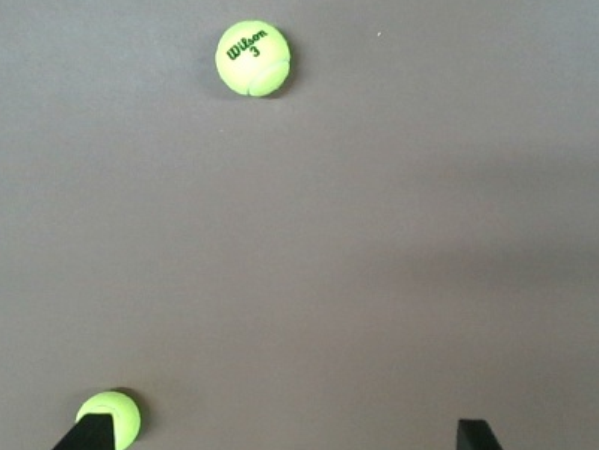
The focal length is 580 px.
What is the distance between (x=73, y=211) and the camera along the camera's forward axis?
62.9 cm

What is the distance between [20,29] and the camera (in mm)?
592

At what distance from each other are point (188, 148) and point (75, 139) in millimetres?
120

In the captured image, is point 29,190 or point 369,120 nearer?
point 369,120

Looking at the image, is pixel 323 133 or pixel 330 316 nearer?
pixel 323 133

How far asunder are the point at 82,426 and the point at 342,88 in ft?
1.608

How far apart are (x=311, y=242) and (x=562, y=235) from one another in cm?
26.5

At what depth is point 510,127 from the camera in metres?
0.579

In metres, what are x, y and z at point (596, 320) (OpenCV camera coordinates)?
(0.325, 0.104, 0.615)

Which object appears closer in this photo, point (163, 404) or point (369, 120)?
point (369, 120)

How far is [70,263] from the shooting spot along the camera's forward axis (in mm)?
642

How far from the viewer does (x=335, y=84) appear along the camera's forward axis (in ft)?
1.911

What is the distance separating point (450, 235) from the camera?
0.606m

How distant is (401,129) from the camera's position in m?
0.587

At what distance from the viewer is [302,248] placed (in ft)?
2.036

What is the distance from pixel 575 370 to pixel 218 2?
545mm

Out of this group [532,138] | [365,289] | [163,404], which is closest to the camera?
[532,138]

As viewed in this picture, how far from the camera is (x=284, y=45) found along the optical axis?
0.536 metres

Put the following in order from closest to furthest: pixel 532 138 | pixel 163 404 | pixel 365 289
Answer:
1. pixel 532 138
2. pixel 365 289
3. pixel 163 404

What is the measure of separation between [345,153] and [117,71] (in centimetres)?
24.6

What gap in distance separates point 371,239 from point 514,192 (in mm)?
157

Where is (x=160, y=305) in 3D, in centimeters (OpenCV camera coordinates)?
(-15.3, 8.9, 64.5)

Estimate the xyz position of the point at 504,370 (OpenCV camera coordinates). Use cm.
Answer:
(22.9, 16.2, 63.4)
